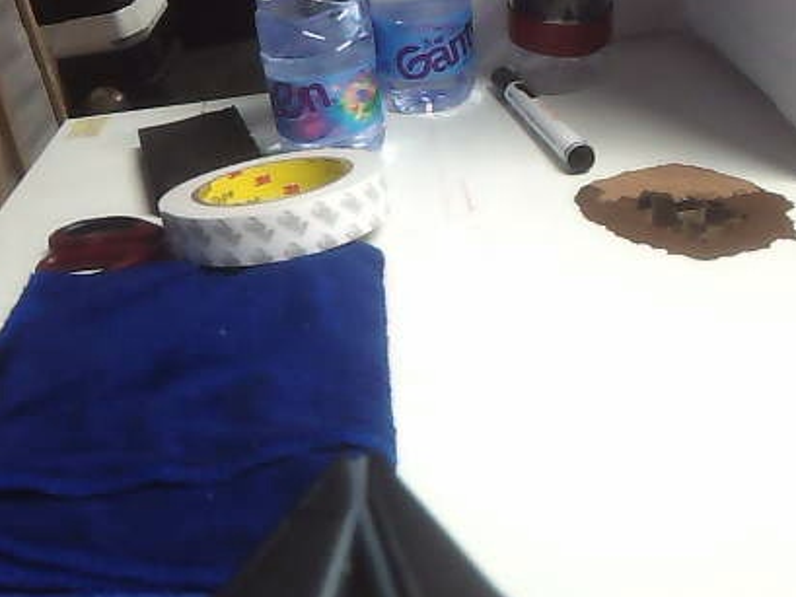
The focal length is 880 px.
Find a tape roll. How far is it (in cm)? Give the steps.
Position in the image: (265, 210)
Edges: (166, 228), (385, 188)
Apparent span = sqrt((385 - 166)^2 + (228 - 188)^2) = 223 px
Physical span: about 10.9 cm
Depth = focal length * physical span / apparent span = 880 * 10.9 / 223 = 43.0 cm
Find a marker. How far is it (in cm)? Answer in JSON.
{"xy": [577, 154], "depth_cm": 48.3}
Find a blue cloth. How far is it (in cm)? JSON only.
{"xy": [53, 492], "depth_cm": 30.8}
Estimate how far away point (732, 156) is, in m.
0.470
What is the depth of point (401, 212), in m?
0.477
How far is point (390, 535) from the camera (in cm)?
8.2
